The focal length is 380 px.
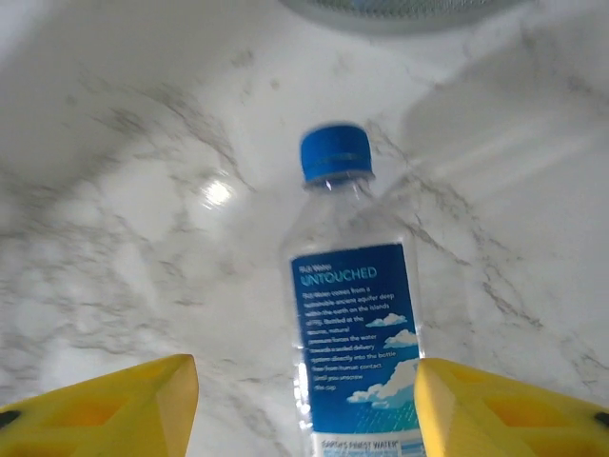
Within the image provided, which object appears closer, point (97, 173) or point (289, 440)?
point (289, 440)

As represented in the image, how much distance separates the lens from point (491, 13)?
183 millimetres

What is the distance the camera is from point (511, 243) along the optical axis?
6.72 inches

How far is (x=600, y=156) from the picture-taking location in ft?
0.548

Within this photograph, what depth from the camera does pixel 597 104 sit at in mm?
170

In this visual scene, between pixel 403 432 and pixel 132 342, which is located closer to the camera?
pixel 403 432

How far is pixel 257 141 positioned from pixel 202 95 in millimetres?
46

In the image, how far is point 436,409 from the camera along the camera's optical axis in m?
0.080

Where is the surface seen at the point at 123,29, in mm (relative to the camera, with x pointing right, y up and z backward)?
(-114, 127, -234)

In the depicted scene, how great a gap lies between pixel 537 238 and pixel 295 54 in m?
0.154

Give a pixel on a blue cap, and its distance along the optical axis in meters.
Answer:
(334, 153), 0.143 meters

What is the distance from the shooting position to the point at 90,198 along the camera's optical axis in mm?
223

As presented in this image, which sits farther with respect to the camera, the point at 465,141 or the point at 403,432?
the point at 465,141

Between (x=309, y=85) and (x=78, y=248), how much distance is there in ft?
0.540

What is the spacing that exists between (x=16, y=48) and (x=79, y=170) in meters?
0.106

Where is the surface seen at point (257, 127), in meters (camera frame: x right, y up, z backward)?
(-0.026, 0.057, -0.205)

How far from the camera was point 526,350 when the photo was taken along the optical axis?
0.538 ft

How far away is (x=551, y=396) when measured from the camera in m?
0.070
